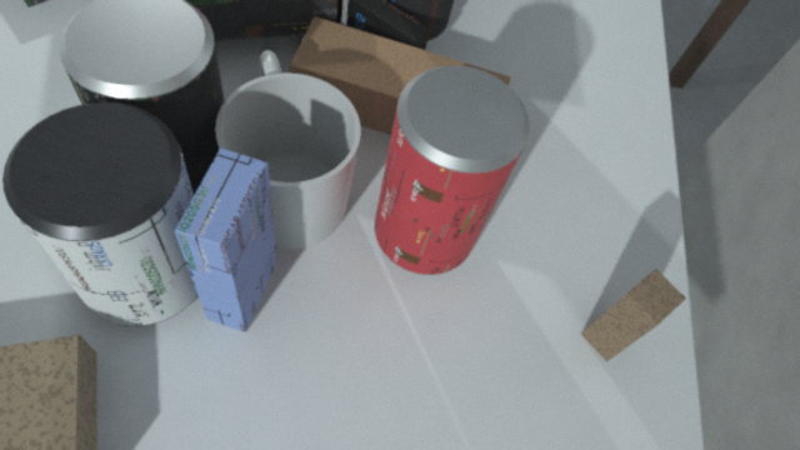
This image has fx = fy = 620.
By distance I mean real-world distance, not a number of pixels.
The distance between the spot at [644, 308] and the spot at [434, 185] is 13 cm.
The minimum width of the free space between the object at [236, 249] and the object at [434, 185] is 6 cm.
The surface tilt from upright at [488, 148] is 90°.
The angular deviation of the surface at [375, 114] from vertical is 0°.
